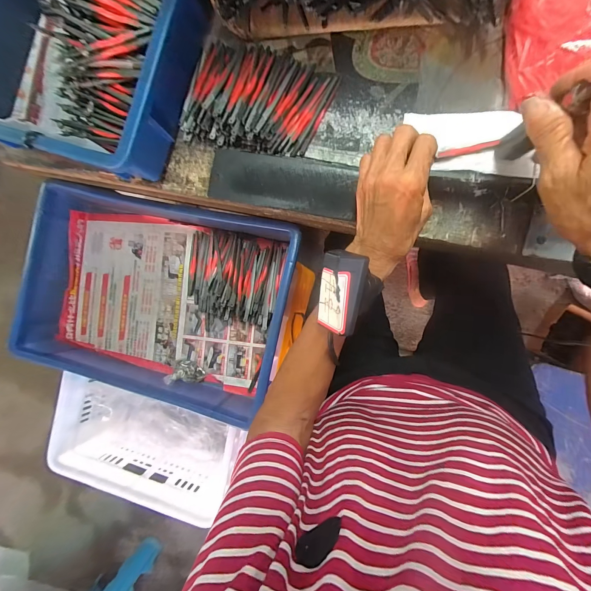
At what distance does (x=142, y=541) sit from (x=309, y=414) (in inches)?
44.39

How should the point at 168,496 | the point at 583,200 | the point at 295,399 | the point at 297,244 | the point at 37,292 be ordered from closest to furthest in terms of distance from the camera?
the point at 583,200
the point at 295,399
the point at 297,244
the point at 37,292
the point at 168,496

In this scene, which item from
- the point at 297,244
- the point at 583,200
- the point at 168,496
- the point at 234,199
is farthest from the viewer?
the point at 168,496

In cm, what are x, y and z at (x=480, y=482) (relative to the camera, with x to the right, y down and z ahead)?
(14.2, 14.3, 21.3)

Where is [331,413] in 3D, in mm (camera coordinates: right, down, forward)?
(41, 136, 322)

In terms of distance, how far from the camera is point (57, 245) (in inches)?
17.86

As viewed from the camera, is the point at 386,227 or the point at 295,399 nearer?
the point at 386,227

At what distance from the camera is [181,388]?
43.8 centimetres

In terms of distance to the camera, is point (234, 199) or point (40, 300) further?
point (40, 300)

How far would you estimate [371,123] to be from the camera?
32.2 centimetres

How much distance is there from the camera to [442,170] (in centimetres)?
26.5

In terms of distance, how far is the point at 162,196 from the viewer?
0.391m

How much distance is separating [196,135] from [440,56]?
29.2cm

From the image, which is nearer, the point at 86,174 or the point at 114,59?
the point at 114,59

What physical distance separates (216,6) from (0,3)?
0.281 meters

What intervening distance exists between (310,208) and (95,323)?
1.387ft

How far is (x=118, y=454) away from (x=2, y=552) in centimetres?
105.5

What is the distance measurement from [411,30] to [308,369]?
393 millimetres

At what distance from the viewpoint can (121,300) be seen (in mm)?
486

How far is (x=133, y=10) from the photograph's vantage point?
290 millimetres

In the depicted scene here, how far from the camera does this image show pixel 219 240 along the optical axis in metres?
0.449

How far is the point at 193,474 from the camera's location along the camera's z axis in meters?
0.540

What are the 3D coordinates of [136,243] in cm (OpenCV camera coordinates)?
(-27.2, -8.9, 48.7)
